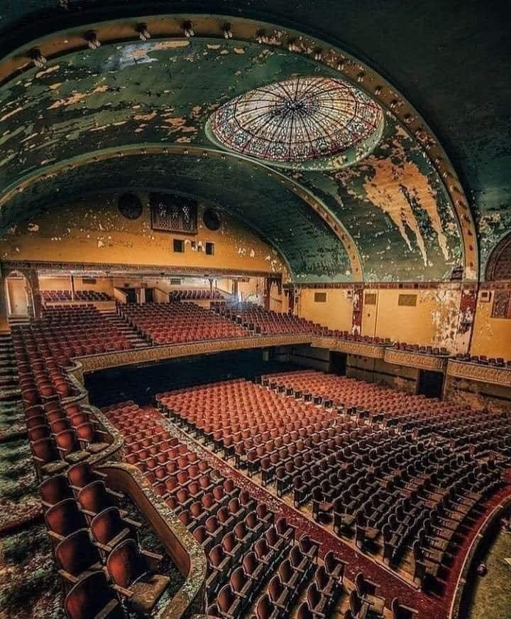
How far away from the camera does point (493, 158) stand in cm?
755

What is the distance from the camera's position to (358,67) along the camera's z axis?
588cm

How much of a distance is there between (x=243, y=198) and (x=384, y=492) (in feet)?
39.0

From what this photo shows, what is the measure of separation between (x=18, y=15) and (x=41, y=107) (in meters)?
2.16

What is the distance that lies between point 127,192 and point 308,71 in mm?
9094

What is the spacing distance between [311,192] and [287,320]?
7.11 metres

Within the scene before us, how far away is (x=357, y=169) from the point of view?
10.0m

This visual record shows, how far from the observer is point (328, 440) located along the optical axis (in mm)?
8062

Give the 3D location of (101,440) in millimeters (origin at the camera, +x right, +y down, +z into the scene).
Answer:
(-2088, 1776, 4105)

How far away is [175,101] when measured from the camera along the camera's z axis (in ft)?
22.0

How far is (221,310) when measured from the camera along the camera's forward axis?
17000 mm

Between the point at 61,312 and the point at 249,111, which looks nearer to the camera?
the point at 249,111

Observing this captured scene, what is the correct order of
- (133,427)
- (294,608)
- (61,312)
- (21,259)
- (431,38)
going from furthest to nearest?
(61,312)
(21,259)
(133,427)
(431,38)
(294,608)

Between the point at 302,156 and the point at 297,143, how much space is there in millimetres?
483

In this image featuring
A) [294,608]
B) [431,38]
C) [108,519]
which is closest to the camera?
[108,519]

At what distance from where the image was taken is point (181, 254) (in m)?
14.2

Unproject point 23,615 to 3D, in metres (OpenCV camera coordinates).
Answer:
(-1.26, 1.67, 1.65)

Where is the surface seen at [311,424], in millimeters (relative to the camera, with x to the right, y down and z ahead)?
(1647, 3398, 8969)

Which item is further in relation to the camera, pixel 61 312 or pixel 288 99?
pixel 61 312

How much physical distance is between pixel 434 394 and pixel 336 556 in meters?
9.96

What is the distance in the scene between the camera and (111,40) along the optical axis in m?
4.09

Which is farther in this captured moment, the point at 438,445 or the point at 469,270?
the point at 469,270

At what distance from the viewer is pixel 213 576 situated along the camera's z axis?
156 inches
